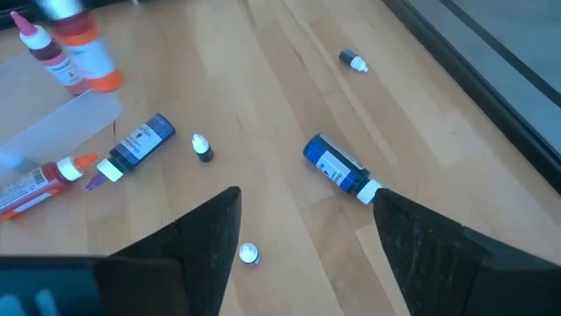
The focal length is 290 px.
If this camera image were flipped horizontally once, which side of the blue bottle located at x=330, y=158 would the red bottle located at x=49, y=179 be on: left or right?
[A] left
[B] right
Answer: B
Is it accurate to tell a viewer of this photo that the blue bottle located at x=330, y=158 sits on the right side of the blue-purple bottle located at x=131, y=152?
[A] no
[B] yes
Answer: B
